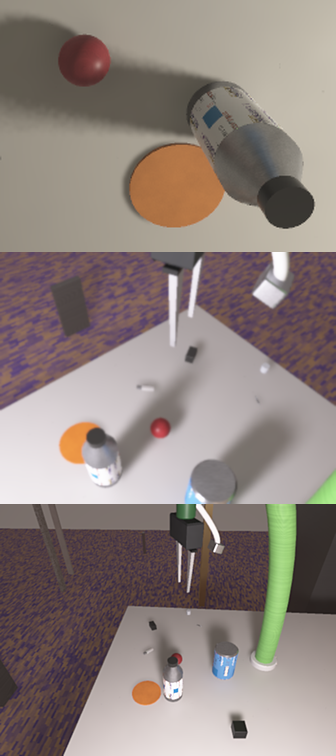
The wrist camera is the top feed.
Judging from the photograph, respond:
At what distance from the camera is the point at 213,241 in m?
0.498

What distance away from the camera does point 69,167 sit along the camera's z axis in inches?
17.08

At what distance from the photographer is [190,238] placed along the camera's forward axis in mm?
492

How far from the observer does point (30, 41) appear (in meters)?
0.377

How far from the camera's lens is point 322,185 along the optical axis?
0.491 m

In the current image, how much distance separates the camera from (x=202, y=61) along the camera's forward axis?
41.4cm

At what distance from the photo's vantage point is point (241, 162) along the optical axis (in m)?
0.325

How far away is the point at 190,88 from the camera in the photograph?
423 mm
